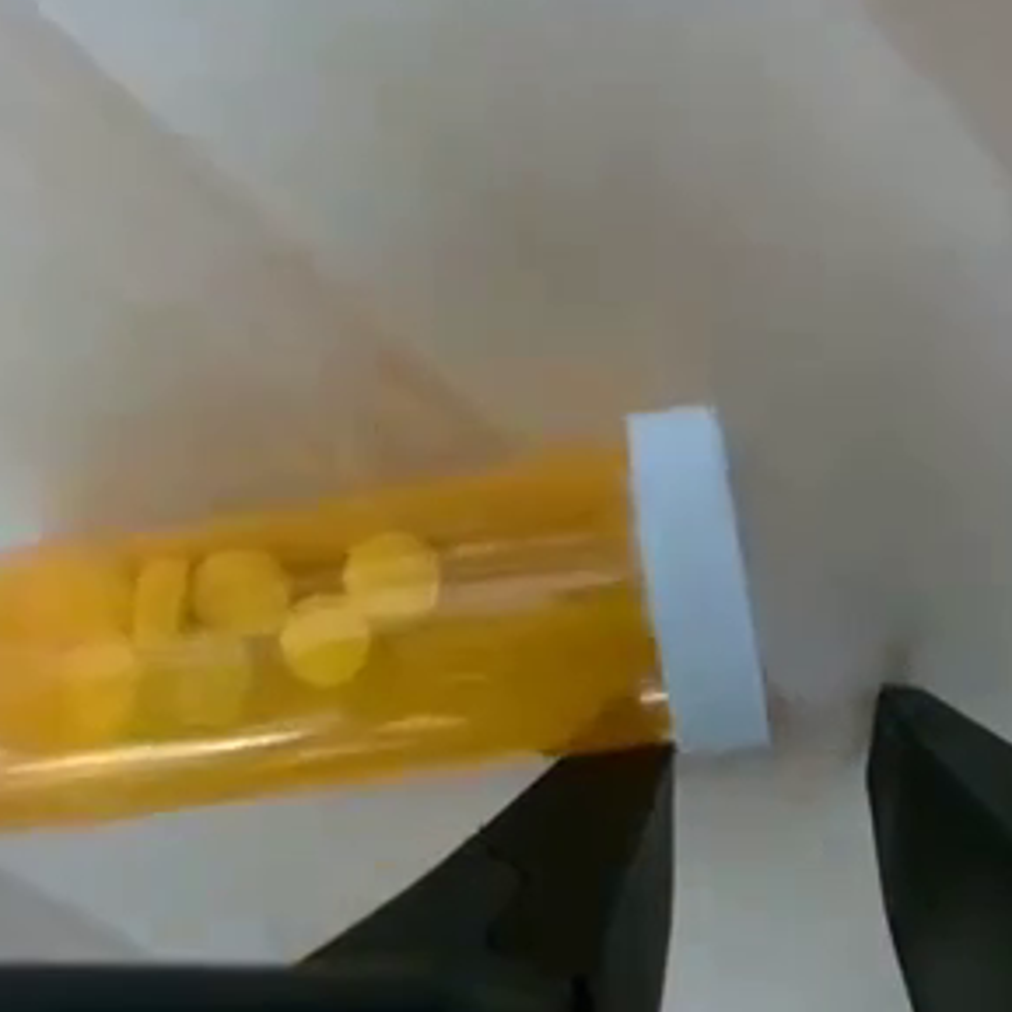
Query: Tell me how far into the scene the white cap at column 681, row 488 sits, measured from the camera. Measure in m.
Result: 0.089 metres.
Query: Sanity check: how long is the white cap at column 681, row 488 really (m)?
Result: 0.027 metres.
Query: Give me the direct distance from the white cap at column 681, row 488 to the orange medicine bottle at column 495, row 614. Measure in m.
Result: 0.017 metres.
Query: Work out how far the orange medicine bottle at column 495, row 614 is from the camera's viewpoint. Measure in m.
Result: 0.087 metres.
